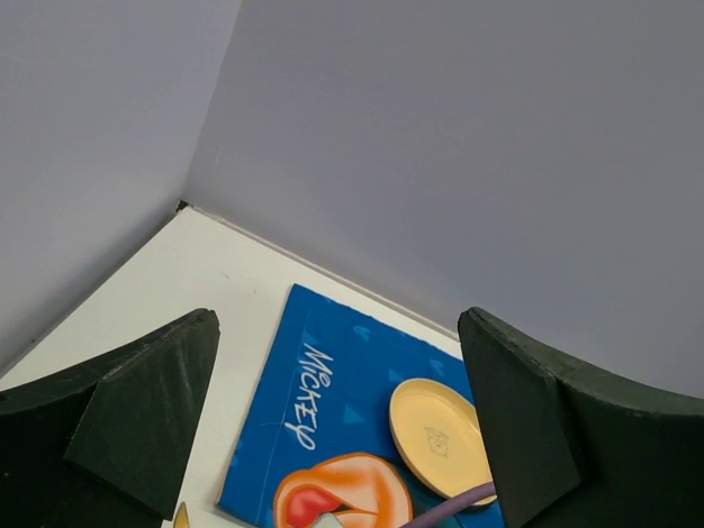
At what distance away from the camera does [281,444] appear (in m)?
0.524

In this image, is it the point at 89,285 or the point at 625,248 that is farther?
the point at 625,248

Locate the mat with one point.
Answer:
(342,408)

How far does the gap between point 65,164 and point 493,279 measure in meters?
0.711

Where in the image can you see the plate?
(438, 436)

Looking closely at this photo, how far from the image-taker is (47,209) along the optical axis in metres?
0.434

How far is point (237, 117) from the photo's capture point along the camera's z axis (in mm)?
750

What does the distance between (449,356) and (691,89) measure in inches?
22.64

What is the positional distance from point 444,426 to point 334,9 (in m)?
0.652

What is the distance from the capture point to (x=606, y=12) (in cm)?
61.5

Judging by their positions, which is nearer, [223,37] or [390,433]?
[390,433]

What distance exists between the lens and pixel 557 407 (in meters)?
0.080

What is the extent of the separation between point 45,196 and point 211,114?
1.260 feet

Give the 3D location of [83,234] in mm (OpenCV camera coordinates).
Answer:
(-322, -36, 527)

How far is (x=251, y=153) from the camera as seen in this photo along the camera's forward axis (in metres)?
0.780

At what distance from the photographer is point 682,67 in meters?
0.640

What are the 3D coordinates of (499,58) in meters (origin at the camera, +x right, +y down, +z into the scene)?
(0.224, -0.310, 0.661)

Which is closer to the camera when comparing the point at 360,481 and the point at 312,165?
the point at 360,481

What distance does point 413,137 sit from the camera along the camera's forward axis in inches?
28.96
